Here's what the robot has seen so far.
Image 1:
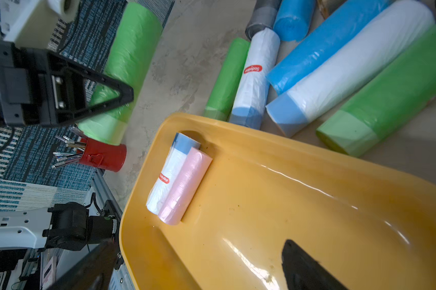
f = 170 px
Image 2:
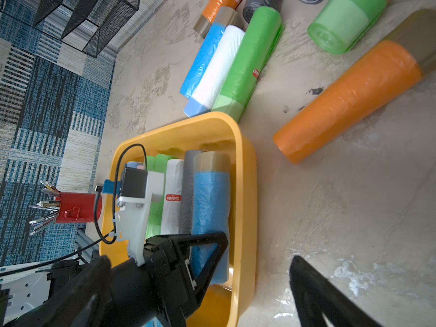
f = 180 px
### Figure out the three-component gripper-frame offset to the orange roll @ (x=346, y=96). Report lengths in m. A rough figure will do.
Should be 0.13 metres to the right, 0.06 metres up and 0.11 metres forward.

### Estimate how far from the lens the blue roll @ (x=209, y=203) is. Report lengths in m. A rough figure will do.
0.24 metres.

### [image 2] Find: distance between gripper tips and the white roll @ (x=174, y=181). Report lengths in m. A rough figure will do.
Around 0.21 metres to the white roll @ (x=174, y=181).

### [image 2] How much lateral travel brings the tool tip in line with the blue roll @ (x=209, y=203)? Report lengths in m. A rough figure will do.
Maybe 0.01 metres to the right.

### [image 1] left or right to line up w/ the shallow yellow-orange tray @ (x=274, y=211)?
Right, judging by the image.

